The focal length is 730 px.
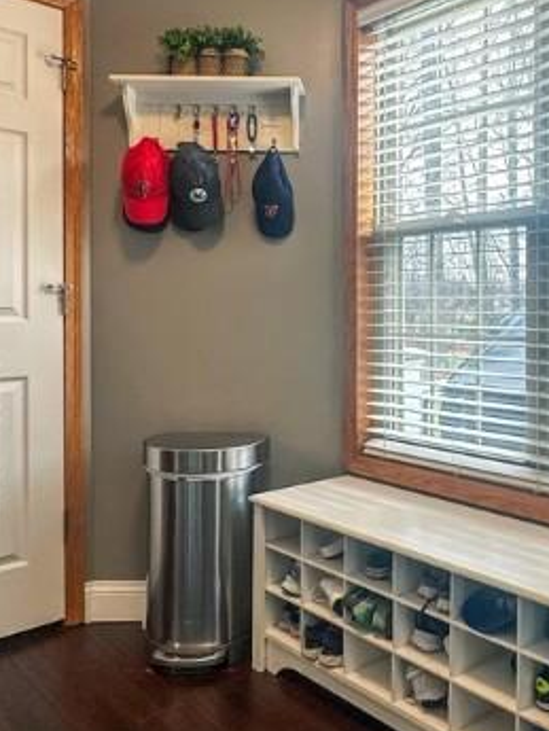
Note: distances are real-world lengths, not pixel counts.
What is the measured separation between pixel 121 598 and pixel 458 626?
1.46m

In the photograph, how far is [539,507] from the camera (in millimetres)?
1936

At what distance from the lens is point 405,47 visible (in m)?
2.44

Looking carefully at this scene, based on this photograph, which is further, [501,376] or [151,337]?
[151,337]

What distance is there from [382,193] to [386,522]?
1.15 meters

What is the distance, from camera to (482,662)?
5.66 feet

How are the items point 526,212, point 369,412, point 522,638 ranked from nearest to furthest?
1. point 522,638
2. point 526,212
3. point 369,412

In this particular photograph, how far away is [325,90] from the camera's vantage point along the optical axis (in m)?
2.61

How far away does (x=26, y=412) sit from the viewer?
2.64 metres

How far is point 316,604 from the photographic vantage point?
2.12m

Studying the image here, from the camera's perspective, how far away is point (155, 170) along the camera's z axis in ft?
8.50

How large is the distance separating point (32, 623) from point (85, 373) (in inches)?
35.6

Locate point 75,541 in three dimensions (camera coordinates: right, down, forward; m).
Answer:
(-0.70, 0.65, 2.71)

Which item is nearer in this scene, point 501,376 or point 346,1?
point 501,376

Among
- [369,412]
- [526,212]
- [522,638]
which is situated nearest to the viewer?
[522,638]

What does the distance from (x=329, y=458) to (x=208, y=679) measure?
0.84 m

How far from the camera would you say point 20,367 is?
8.59 ft

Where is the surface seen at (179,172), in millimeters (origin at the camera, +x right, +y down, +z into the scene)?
(-301, -637, 2565)

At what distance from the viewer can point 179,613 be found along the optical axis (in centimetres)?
234

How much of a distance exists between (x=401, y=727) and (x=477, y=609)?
0.41 m

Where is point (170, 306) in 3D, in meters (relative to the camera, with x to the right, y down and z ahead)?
(-0.36, -0.20, 2.72)

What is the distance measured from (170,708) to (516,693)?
40.9 inches
